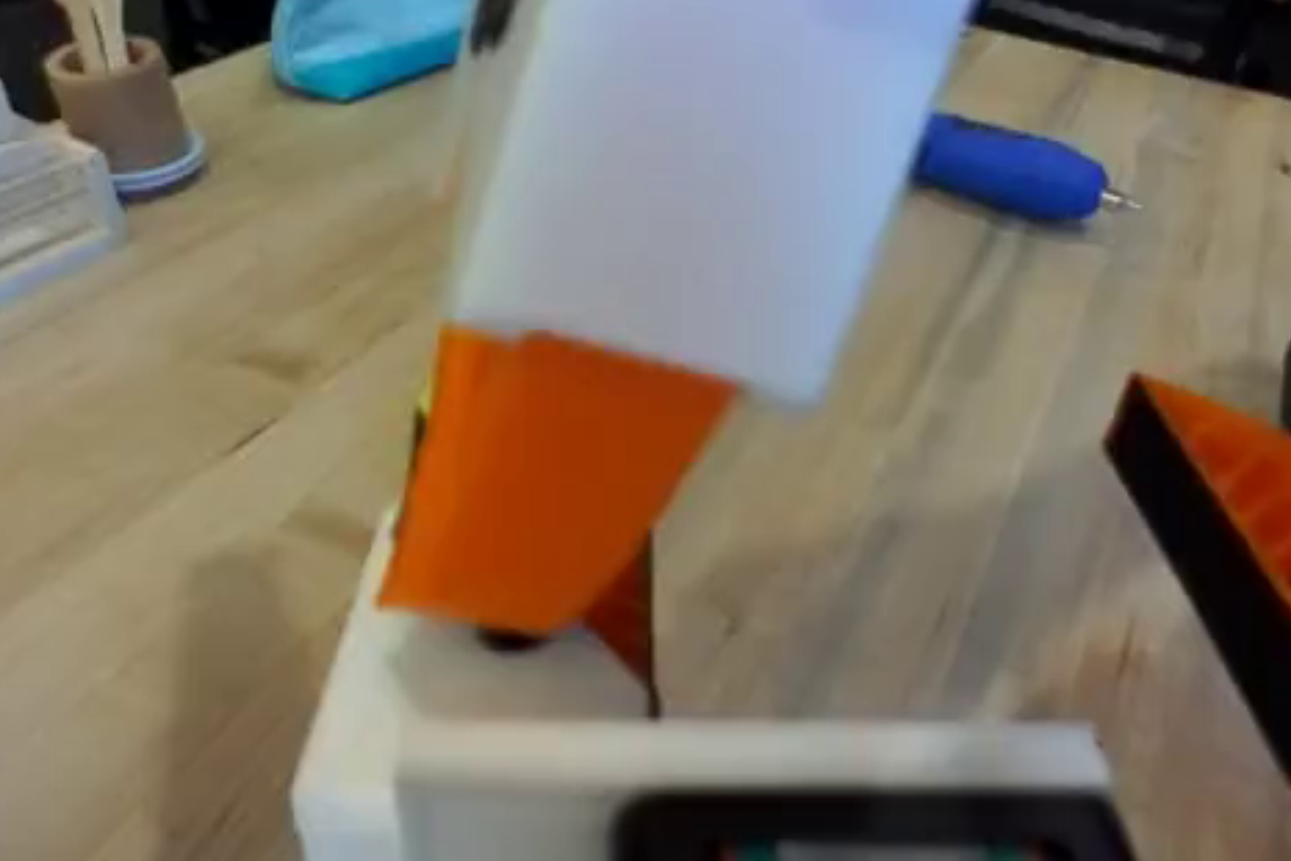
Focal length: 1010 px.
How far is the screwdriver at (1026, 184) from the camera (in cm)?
58.1
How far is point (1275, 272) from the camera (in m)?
0.583
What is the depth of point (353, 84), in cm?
67.2
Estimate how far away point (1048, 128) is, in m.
0.725
